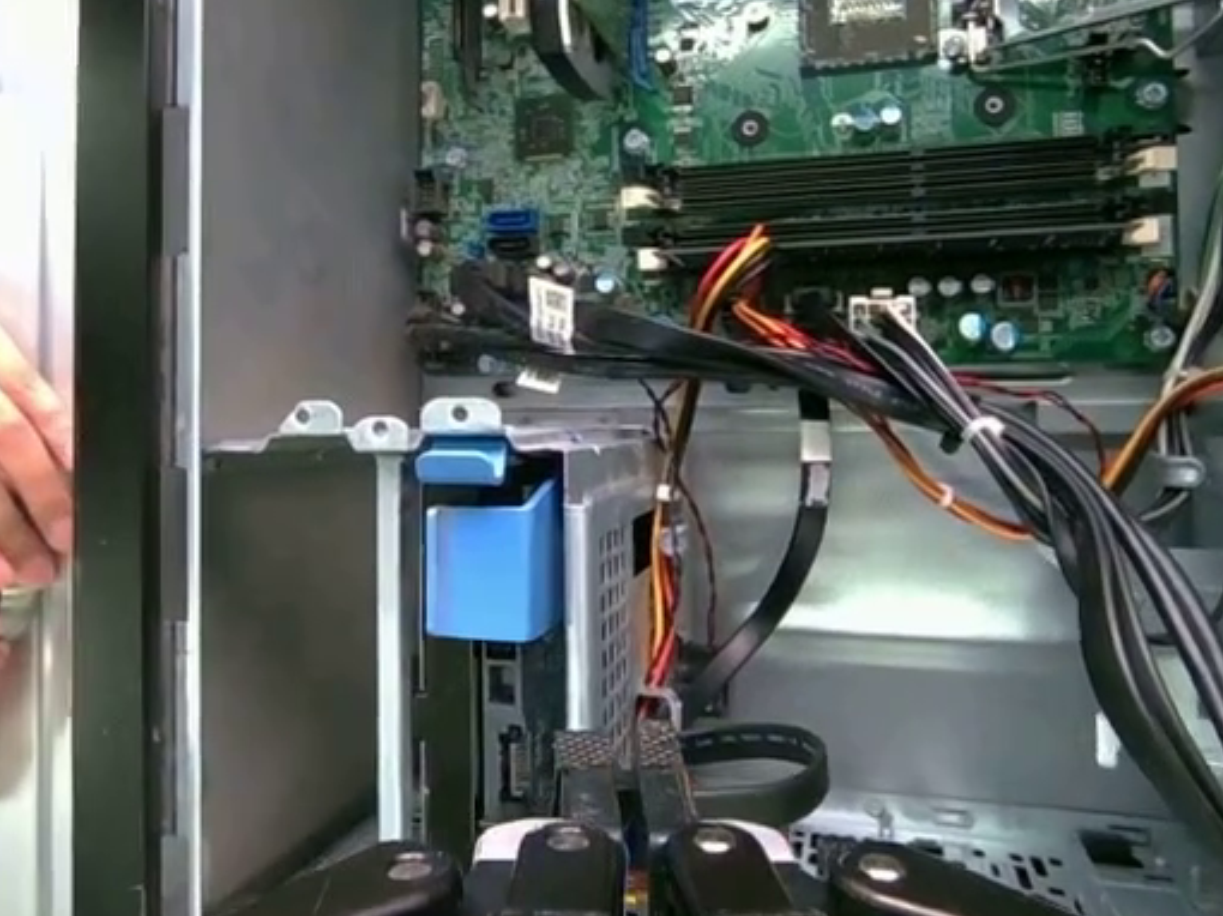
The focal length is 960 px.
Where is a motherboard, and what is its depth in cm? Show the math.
Location: (864, 25)
Opposite edges: (425, 58), (1177, 88)
Span in the image = √((1177 - 425)² + (88 - 58)²) = 753 px
Real span ≈ 24.3 cm
Depth = focal length · real span / span in the image = 960 · 24.3 / 753 = 31.0 cm
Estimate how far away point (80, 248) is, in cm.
19.9
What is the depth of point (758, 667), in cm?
32.5
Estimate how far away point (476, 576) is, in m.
0.188
